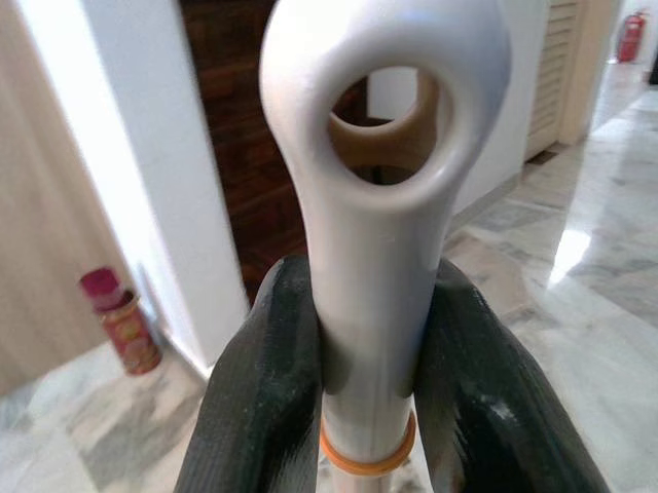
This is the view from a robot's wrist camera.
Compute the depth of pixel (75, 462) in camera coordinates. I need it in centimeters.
91.8
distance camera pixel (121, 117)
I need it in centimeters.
69.1
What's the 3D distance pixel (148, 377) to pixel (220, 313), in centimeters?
34.5
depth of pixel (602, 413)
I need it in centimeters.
90.2
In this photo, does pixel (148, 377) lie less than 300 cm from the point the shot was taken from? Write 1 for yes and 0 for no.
1
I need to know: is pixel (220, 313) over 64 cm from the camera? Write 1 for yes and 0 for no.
1
